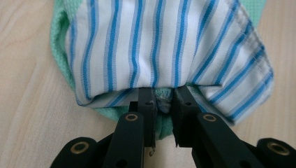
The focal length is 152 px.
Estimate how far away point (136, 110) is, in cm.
8.4
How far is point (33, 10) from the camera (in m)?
0.118
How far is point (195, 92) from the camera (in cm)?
9.7
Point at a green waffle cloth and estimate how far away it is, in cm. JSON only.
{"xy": [164, 126], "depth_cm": 9.4}
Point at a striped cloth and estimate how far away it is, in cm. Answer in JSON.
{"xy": [157, 45], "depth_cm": 8.8}
